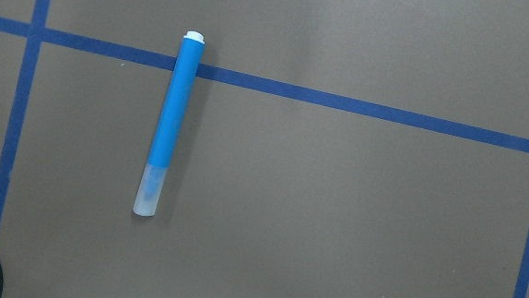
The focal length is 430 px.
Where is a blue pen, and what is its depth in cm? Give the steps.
Pixel: (192, 43)
Edge pixels: (143, 215), (196, 32)
Size in pixels = √((196 - 143)² + (215 - 32)²) = 191 px
Actual size ≈ 13.4 cm
Depth = focal length × actual size / size in pixels = 430 × 13.4 / 191 = 30.2 cm
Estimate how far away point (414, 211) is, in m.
0.32
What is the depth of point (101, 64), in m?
0.31
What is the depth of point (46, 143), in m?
0.30
